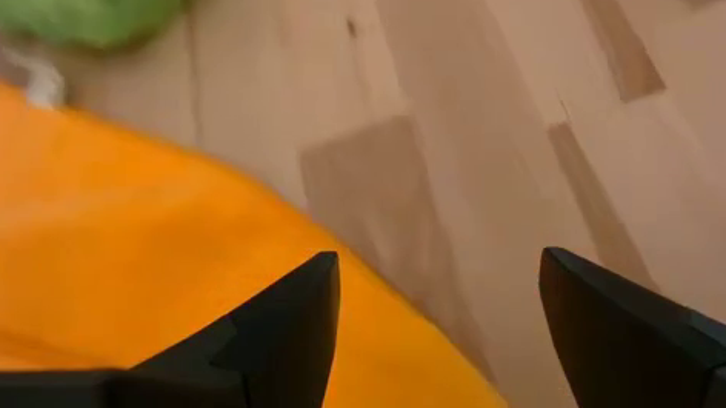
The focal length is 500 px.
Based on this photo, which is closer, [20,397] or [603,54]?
[20,397]

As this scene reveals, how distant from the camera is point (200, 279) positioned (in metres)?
0.189

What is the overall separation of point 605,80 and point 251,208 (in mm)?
138

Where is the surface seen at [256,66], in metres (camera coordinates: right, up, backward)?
(-0.048, 0.061, -0.223)

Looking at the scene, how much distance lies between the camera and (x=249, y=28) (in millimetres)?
232

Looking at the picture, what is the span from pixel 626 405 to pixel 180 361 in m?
0.063

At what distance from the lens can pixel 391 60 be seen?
20.3 cm

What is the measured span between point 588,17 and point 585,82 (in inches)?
1.14

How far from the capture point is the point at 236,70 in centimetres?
22.6

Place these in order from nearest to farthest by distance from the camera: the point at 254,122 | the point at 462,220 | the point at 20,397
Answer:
1. the point at 20,397
2. the point at 462,220
3. the point at 254,122

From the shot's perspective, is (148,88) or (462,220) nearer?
(462,220)

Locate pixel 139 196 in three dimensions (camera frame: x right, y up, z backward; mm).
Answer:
(-91, 3, -208)

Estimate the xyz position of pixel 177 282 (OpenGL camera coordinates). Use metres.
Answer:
(-0.069, -0.029, -0.191)

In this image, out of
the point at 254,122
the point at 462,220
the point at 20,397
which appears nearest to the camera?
the point at 20,397

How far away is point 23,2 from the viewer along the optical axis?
0.865 ft

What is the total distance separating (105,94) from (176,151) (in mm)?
62

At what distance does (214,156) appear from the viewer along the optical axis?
8.35 inches

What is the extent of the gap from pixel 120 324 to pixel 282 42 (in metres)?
0.133

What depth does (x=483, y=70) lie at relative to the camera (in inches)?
7.44

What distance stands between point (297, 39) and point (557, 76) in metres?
0.113

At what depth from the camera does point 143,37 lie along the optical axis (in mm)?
250

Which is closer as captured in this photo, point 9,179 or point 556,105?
point 556,105

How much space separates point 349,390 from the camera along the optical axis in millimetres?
158
